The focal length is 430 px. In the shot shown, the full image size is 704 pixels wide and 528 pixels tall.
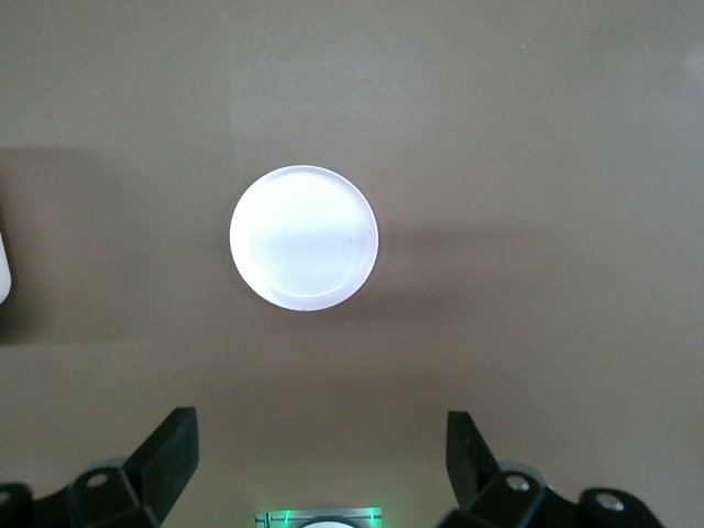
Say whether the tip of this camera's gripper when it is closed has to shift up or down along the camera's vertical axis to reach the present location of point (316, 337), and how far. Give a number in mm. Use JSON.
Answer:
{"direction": "down", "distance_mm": 38}

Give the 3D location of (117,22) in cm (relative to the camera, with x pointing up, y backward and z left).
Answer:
(28.1, -48.6, 27.4)

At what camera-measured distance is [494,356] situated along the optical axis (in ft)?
1.95

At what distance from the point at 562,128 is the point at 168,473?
551 millimetres

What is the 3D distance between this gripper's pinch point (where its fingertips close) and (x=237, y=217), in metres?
0.41

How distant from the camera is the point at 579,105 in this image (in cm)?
51.1

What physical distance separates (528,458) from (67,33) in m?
0.83

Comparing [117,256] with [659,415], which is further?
[659,415]

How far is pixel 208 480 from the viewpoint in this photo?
2.118ft

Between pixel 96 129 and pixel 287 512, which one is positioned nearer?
pixel 96 129

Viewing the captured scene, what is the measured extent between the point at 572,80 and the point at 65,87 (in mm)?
606

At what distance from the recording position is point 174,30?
488 millimetres

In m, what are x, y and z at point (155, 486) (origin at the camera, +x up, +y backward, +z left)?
(-0.062, -0.118, 0.055)

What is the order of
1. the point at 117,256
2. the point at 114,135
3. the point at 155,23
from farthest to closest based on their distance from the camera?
the point at 117,256 > the point at 114,135 > the point at 155,23

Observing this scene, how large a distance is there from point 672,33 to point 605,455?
576 millimetres

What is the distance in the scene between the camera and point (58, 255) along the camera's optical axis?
21.89 inches

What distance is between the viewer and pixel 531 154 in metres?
0.53

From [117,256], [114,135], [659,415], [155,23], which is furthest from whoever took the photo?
[659,415]

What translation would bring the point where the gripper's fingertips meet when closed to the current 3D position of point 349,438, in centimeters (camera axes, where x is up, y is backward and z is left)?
(-19.5, -46.3, -0.3)

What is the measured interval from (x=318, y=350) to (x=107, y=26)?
0.47 m

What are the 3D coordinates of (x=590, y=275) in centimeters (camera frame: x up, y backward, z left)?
(-1.3, -56.5, -31.5)

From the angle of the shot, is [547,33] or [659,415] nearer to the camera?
[547,33]

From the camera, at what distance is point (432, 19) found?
487mm

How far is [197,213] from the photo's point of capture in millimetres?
543

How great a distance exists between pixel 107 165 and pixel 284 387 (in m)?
0.37

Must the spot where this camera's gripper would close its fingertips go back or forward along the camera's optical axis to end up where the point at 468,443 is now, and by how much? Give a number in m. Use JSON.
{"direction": "back", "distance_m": 0.040}

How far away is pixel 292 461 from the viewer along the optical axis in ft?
2.09
